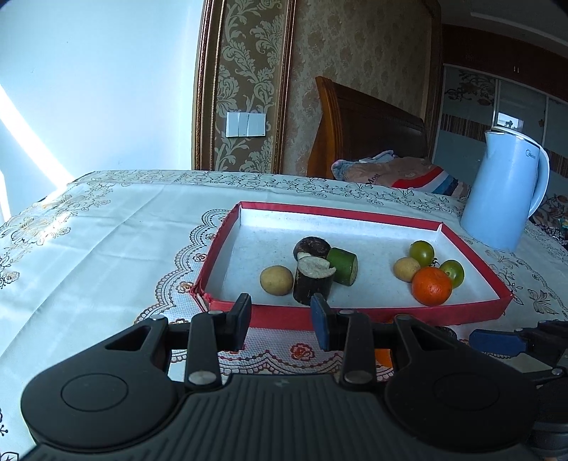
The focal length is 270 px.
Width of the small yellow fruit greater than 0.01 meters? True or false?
true
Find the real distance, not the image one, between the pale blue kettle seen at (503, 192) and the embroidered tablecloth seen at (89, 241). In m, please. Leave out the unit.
0.684
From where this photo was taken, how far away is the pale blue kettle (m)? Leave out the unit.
0.366
